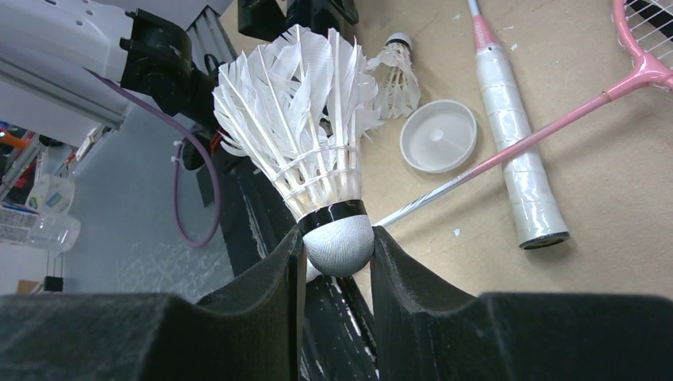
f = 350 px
[INFO] the white round lid at pixel column 438, row 136 grasp width (inches): 2.6
[INFO] closer to camera (the white round lid at pixel column 438, row 136 vs the racket handle at pixel column 540, row 225): racket handle
